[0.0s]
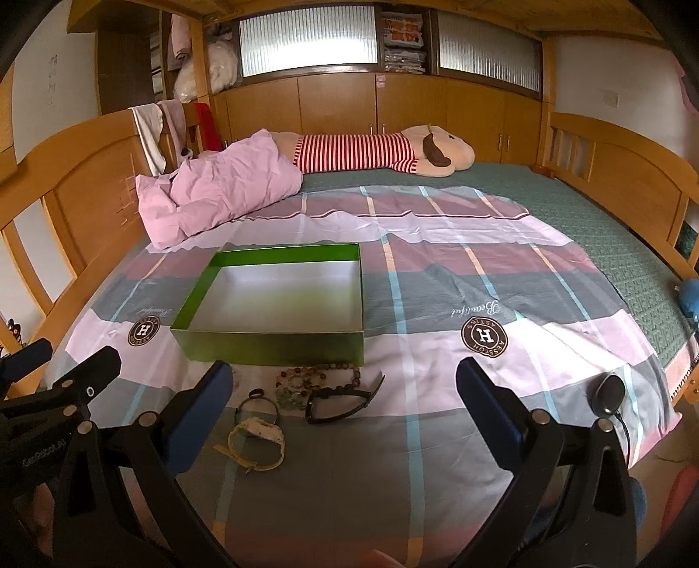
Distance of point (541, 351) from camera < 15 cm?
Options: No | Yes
No
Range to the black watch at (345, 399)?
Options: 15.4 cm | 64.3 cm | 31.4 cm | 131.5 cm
31.4 cm
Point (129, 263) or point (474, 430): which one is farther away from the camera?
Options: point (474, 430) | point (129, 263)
point (129, 263)
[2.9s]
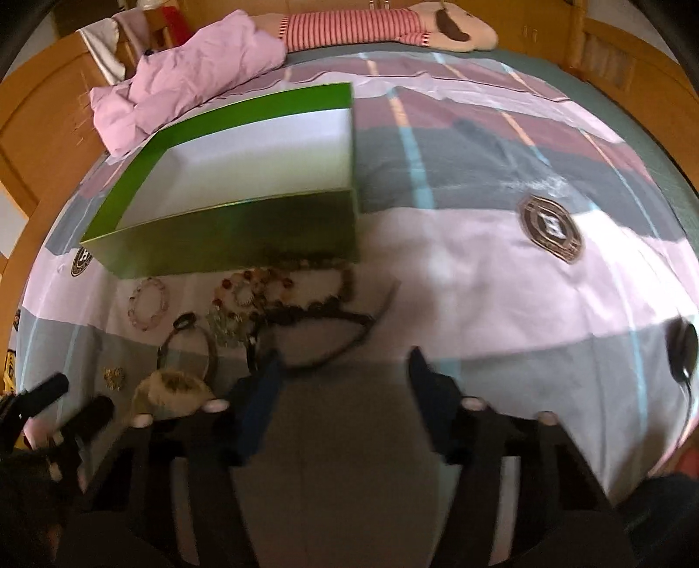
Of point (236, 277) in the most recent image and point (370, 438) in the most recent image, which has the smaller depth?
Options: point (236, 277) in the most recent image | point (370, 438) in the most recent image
point (370, 438) in the most recent image
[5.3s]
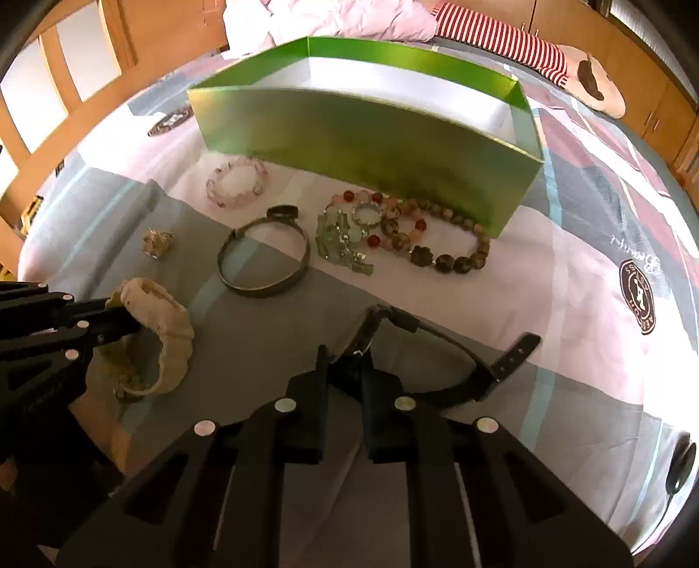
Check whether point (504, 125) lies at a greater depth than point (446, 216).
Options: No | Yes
Yes
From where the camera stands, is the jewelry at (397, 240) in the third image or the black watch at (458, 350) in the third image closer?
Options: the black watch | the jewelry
the black watch
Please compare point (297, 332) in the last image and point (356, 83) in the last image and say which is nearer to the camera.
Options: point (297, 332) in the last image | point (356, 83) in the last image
point (297, 332) in the last image
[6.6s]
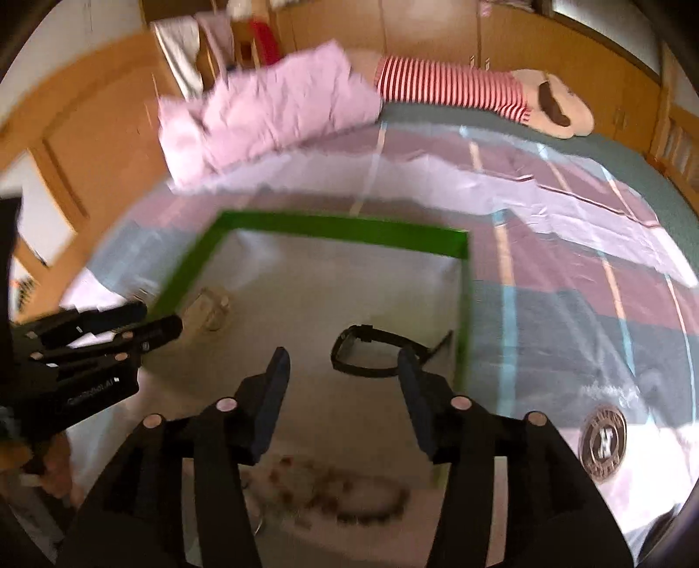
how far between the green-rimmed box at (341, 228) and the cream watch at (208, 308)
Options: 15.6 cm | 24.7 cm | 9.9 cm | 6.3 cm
15.6 cm
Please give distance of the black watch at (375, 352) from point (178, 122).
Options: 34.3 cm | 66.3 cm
66.3 cm
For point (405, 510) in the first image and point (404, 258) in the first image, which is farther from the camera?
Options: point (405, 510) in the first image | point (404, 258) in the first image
point (404, 258) in the first image
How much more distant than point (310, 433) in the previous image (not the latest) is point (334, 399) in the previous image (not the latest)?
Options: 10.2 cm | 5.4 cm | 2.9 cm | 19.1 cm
5.4 cm
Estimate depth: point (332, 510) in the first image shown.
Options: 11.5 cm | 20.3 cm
20.3 cm
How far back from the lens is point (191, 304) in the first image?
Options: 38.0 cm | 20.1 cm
38.0 cm
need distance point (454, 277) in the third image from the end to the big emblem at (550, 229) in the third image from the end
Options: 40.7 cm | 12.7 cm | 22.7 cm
12.7 cm
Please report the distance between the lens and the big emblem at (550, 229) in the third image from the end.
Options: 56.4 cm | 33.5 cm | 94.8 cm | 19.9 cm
19.9 cm
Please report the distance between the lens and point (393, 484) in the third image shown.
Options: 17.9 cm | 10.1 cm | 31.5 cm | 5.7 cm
10.1 cm
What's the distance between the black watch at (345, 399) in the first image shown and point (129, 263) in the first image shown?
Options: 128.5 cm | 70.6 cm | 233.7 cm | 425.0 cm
70.6 cm
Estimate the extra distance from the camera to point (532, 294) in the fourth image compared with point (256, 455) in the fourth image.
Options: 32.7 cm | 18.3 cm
18.3 cm
